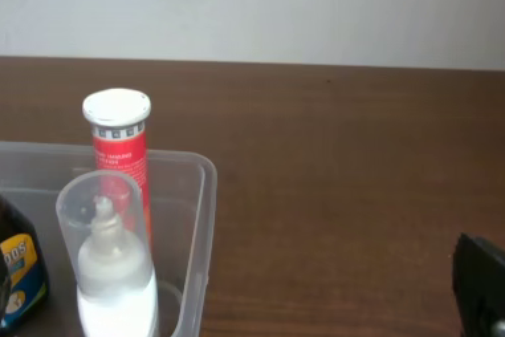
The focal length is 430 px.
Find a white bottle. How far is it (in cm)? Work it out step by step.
Pixel: (115, 273)
Endpoints: (77, 274), (154, 271)
Size in the image = √((154 − 77)² + (274 − 271)²) = 77 px
True size ≈ 3.1 cm
Depth = focal length × true size / size in the image = 430 × 3.1 / 77 = 17.3 cm
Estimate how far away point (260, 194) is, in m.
0.374
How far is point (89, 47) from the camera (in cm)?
63.3
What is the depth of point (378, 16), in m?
0.576
